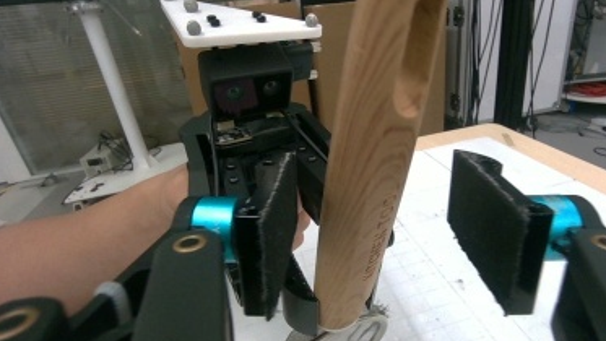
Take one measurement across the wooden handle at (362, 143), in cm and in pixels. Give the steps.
True span ≈ 2.0 cm
Opposite edges: (333, 137), (412, 155)
Span in pixels = √((412 − 333)² + (155 − 137)²) = 81 px
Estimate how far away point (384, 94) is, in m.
0.08
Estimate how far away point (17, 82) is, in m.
1.96
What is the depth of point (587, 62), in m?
2.69
